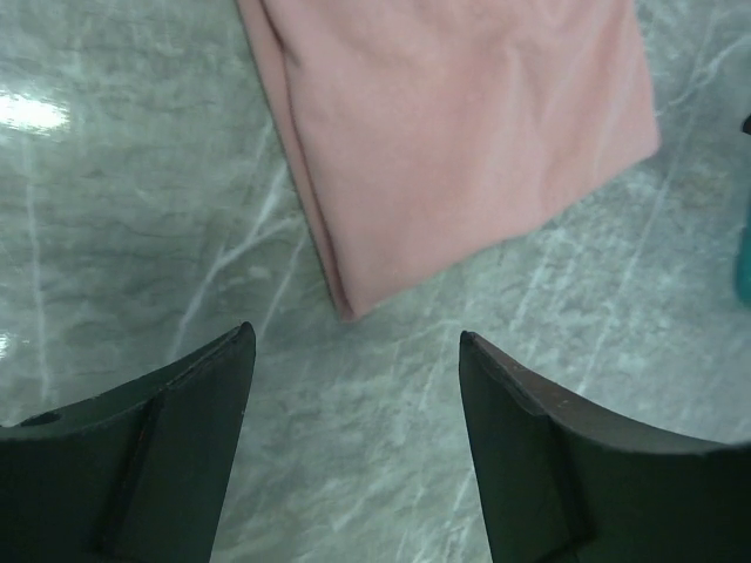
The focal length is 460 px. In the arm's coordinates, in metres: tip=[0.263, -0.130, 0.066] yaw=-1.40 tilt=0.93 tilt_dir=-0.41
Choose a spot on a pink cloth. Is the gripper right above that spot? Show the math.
Pink cloth: at (444, 123)
Going straight down, the gripper lands at: (282, 310)
Gap right in the image ≈ 0.071 m
Gap up in the image ≈ 0.081 m
Image right, in the arm's axes = (cos(yaw), sin(yaw)) = (cos(-1.40), sin(-1.40)) = (0.170, -0.985)
Image up, in the arm's axes = (-sin(yaw), cos(yaw)) = (0.985, 0.170)
Move = gap right * image right + gap up * image up = 0.071 * (0.170, -0.985) + 0.081 * (0.985, 0.170) = (0.092, -0.056) m
New position = tip + move = (0.263, -0.130) + (0.092, -0.056) = (0.355, -0.186) m
Length of the move = sqrt(0.092^2 + (-0.056)^2) = 0.108 m
Lined up (within 0.02 m)? 0.108 >= 0.02, so no
